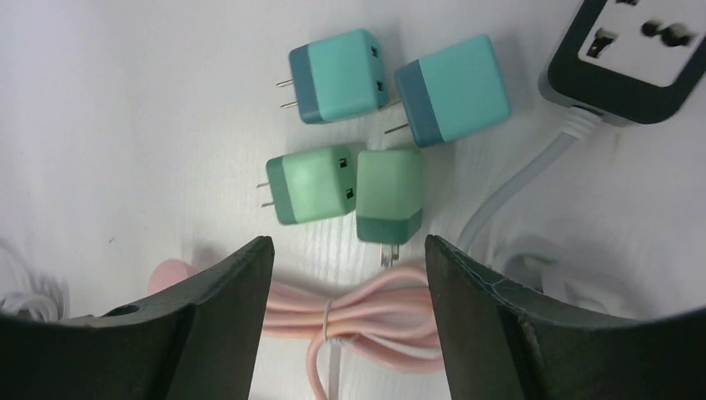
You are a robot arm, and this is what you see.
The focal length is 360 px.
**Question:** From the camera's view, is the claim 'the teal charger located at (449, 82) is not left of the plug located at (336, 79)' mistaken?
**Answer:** No.

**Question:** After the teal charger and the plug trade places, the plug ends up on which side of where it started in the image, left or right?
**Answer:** Right.

